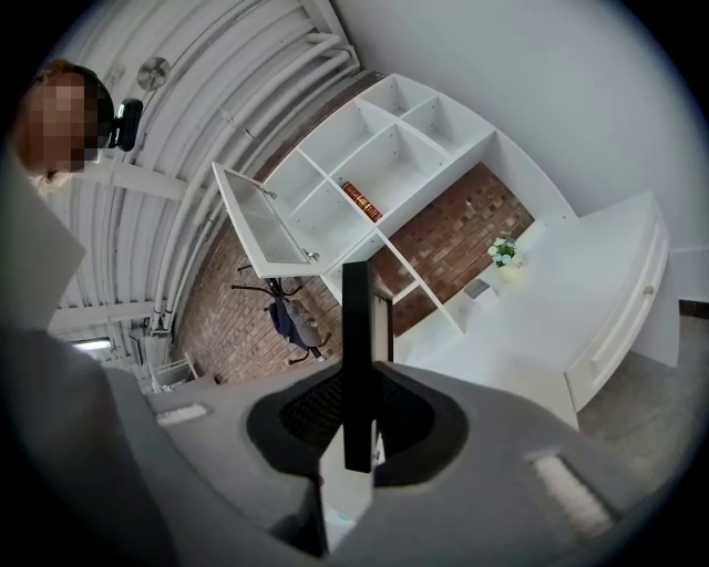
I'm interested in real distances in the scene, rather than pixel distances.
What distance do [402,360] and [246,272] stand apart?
1.334 m

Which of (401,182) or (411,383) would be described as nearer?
(411,383)

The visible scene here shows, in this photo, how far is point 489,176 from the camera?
707mm

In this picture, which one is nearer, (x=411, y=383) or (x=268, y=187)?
(x=411, y=383)

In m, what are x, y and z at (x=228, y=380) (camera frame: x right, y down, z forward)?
(-1.430, 1.126, 1.432)

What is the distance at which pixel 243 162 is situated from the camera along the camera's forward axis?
1.074 metres

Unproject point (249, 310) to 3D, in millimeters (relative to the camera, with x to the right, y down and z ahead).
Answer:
(-898, 261, 1254)

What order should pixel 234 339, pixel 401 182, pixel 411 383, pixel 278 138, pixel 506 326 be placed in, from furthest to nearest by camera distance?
pixel 234 339 > pixel 278 138 > pixel 401 182 > pixel 506 326 > pixel 411 383

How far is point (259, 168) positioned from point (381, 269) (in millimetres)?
1439

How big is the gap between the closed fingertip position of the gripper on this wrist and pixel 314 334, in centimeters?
70.6

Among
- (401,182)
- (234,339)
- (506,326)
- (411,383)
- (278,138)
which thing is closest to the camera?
(411,383)

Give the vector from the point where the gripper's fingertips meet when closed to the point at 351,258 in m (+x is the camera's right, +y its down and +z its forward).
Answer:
(-0.015, -0.139, 0.570)

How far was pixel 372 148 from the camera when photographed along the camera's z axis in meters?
0.652

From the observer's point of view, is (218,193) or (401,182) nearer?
(401,182)

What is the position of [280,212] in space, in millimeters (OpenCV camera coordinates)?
(-371, -328, 742)

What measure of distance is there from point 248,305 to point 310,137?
128.8 cm

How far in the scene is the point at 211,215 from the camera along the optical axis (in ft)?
4.055

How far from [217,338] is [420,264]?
205.7 cm

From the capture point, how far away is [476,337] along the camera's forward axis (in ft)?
1.492

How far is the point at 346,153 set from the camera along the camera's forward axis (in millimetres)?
874

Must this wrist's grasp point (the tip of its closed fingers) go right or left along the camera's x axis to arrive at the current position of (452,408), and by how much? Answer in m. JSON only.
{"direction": "right", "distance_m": 0.044}

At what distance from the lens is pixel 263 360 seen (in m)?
1.224

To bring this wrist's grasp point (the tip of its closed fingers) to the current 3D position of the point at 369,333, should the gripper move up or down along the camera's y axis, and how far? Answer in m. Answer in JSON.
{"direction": "up", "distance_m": 0.021}

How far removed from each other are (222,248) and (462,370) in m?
1.990

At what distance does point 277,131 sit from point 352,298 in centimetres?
167.1

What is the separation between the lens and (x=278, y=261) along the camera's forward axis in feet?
1.589

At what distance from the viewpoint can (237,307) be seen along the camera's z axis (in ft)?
4.290
